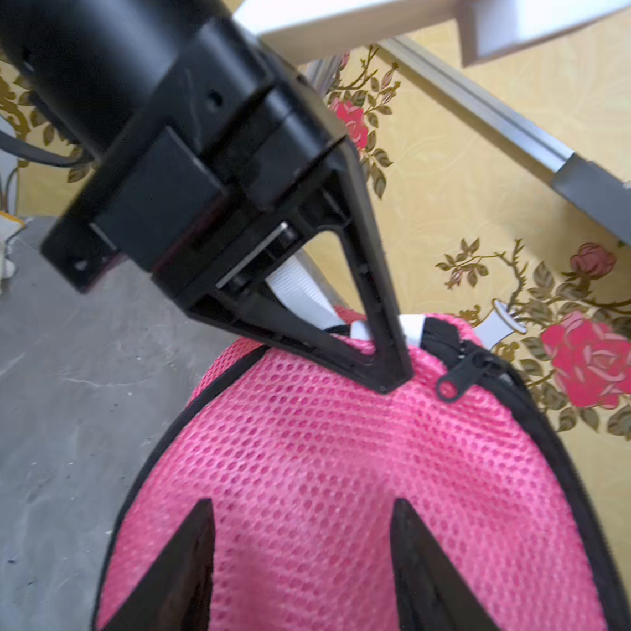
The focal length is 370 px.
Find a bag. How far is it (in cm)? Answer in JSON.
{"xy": [325, 506], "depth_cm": 11.7}
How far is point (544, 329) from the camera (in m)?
0.56
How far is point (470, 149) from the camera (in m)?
0.59
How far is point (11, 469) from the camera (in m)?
0.35
